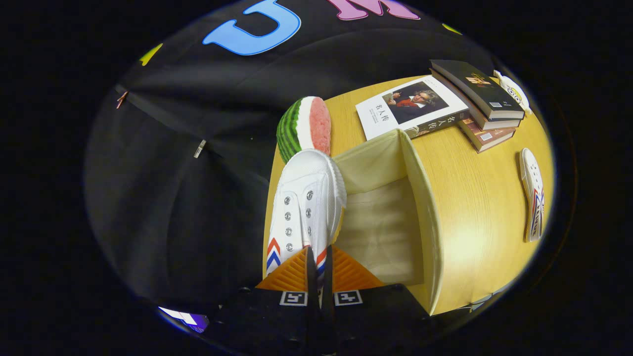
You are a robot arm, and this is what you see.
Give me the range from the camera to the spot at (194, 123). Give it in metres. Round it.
0.64m
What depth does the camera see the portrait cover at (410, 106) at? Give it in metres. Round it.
0.30m
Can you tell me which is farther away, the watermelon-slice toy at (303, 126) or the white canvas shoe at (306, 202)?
The watermelon-slice toy
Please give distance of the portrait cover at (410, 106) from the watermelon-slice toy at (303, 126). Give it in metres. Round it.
0.27m
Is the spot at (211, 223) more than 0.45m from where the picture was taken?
Yes
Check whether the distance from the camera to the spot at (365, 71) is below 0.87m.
Yes
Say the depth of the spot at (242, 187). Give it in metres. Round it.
0.97m
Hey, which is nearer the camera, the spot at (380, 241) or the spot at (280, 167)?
The spot at (380, 241)
